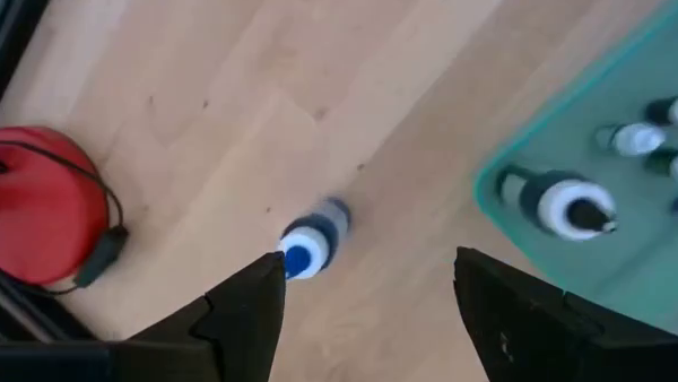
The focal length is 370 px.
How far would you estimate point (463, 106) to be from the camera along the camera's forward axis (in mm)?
269

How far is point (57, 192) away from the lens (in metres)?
0.316

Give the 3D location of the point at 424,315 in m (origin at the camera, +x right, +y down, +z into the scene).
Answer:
(0.070, 0.103, 0.301)

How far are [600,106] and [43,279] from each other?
49.8 cm

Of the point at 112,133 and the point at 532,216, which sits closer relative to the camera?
the point at 532,216

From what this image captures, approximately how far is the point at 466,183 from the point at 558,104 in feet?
0.269

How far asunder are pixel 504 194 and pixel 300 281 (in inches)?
7.11

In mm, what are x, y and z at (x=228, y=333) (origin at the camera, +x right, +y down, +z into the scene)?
(-19, 25, 63)

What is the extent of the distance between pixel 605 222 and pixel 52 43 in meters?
0.434

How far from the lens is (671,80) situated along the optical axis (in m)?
0.242

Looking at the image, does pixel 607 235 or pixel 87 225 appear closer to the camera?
pixel 607 235

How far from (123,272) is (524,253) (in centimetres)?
36.0

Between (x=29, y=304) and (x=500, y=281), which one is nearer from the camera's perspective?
(x=500, y=281)

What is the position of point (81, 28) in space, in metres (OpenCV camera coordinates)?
(-0.224, -0.141, 0.313)

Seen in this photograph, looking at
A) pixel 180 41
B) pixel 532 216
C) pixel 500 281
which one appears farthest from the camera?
pixel 180 41

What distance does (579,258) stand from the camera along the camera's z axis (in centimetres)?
27.3

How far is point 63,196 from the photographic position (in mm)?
316

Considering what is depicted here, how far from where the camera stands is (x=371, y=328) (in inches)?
12.30

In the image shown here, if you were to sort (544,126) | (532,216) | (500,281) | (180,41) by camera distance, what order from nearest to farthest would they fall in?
(500,281) → (532,216) → (544,126) → (180,41)

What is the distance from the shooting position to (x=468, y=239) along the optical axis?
0.284 metres

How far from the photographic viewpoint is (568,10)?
9.67 inches

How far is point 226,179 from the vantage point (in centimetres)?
31.4

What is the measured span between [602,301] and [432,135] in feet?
0.590
